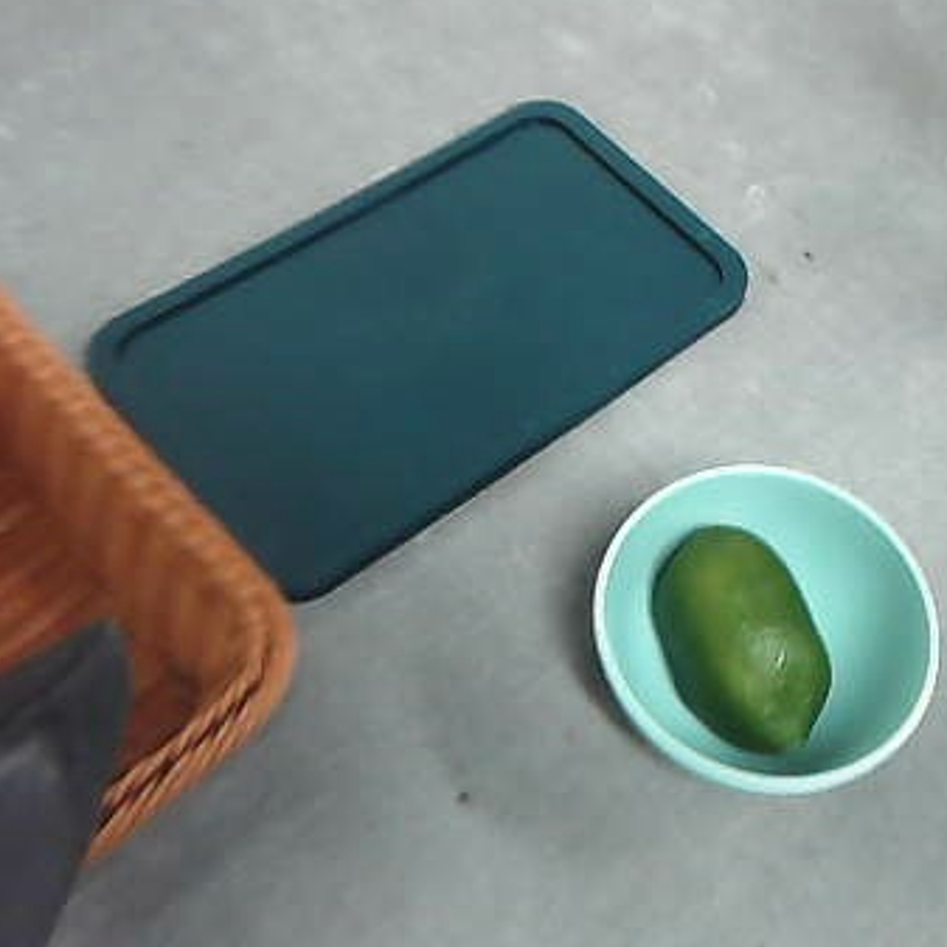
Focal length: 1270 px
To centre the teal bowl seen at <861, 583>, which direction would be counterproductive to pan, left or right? left
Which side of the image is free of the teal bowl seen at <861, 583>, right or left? left
